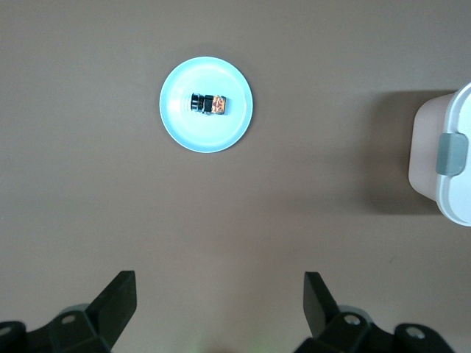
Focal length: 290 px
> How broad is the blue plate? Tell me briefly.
Close to 18.5 cm.
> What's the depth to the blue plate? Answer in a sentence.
It's roughly 56.0 cm from the lens.
